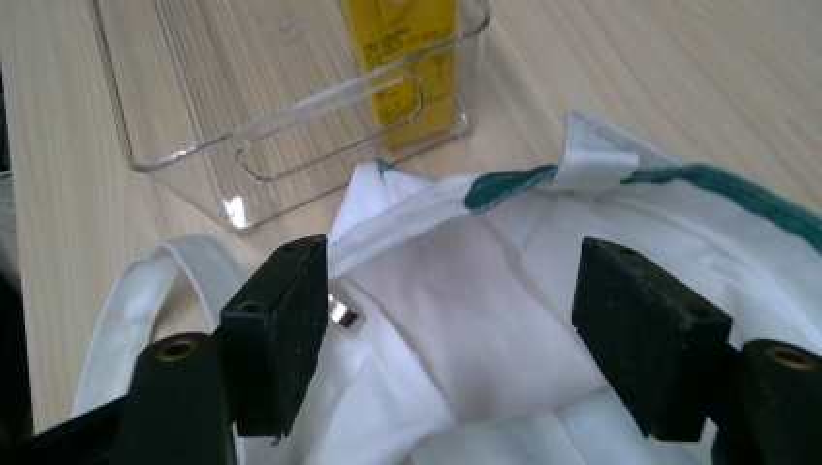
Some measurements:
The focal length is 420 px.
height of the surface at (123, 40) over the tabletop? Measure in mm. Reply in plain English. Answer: It's 0 millimeters up.
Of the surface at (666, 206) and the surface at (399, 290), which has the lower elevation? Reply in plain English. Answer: The surface at (399, 290) is lower.
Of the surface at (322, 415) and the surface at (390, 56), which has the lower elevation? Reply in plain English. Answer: It's the surface at (322, 415).
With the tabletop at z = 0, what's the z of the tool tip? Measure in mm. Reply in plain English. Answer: I'd estimate 105 millimeters.
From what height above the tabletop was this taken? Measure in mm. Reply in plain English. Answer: It's 213 millimeters up.
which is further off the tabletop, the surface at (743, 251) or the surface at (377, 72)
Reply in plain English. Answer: It's the surface at (377, 72).
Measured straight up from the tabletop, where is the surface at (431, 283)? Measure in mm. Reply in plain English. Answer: It's 21 millimeters up.
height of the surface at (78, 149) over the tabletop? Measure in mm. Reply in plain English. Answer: It's 0 millimeters up.
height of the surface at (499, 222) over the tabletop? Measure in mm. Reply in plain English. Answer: It's 28 millimeters up.
